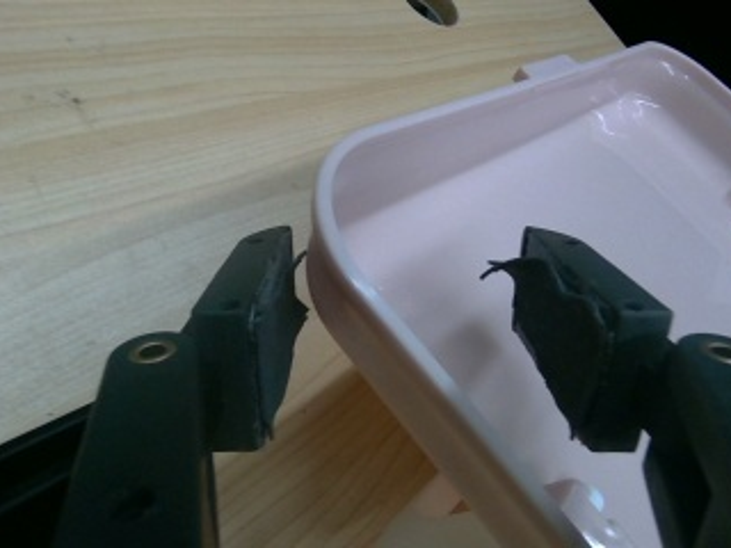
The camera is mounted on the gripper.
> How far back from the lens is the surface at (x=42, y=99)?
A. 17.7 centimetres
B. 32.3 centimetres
A.
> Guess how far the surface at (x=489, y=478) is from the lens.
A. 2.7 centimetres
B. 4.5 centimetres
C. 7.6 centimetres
C.
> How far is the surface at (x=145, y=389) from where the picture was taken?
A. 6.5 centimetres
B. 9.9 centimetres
A.
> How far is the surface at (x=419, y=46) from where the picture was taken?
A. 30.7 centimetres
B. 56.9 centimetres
A.
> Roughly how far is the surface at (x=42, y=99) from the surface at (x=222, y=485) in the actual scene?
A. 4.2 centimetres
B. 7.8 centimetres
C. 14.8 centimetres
C.
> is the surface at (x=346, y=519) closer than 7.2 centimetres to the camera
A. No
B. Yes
A.
